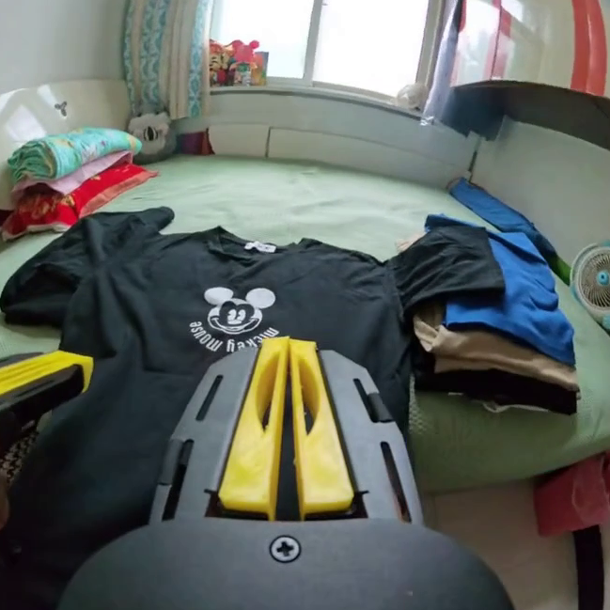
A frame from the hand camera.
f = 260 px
The point at (163, 305) has a depth from the camera of 365 millimeters.
In camera coordinates, the point at (355, 255) has a depth of 518 millimeters.
Of the point at (440, 178) and the point at (501, 320), the one nearer the lens is the point at (501, 320).
From the camera's viewpoint, the closer of the point at (327, 114) and the point at (495, 466) is the point at (495, 466).
The point at (525, 316) sits 265 millimeters from the camera.
